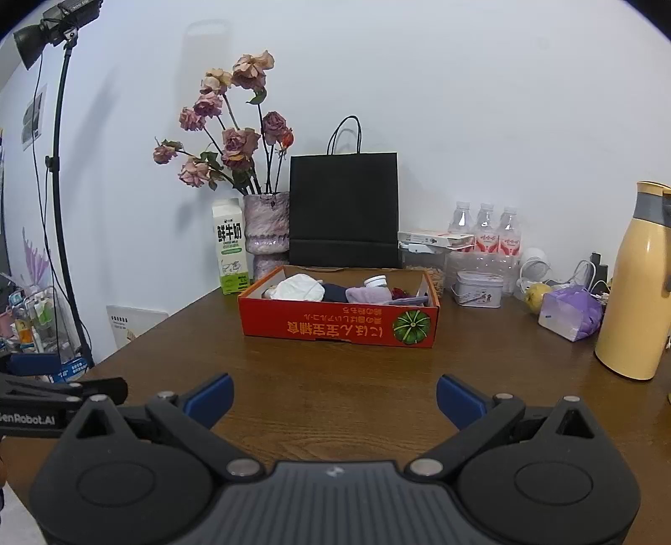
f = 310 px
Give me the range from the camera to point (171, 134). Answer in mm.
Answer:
The depth is 820 millimeters.
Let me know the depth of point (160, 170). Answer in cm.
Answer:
About 87.5 centimeters.
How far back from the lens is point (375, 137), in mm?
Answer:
Approximately 705 millimeters.
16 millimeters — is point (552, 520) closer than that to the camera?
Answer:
no
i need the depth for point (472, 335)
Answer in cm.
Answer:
Close to 52.1 centimeters.
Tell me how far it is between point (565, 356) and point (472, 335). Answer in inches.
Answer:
Roughly 7.1 inches.
